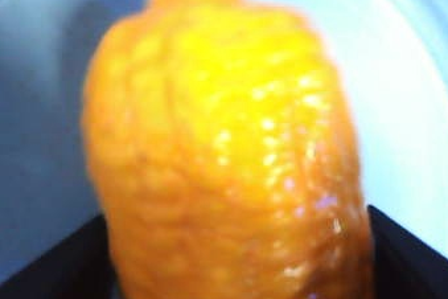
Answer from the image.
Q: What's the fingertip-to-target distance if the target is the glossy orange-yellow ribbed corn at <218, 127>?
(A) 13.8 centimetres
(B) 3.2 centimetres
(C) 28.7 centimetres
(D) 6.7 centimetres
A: (B)
